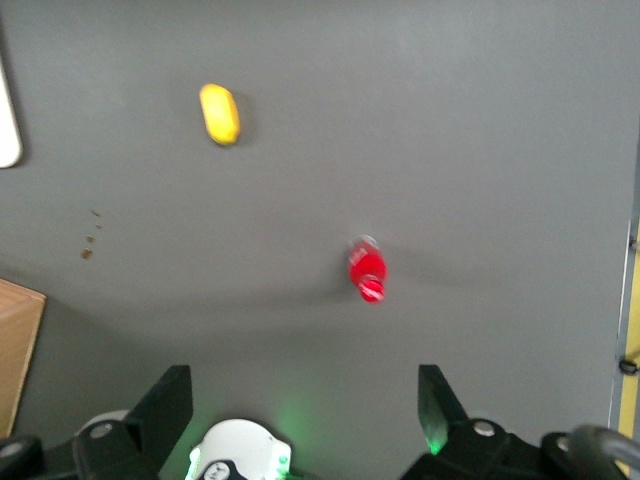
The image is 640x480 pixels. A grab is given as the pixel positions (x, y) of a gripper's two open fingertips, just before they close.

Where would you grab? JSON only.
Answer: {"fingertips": [[204, 118], [243, 110]]}

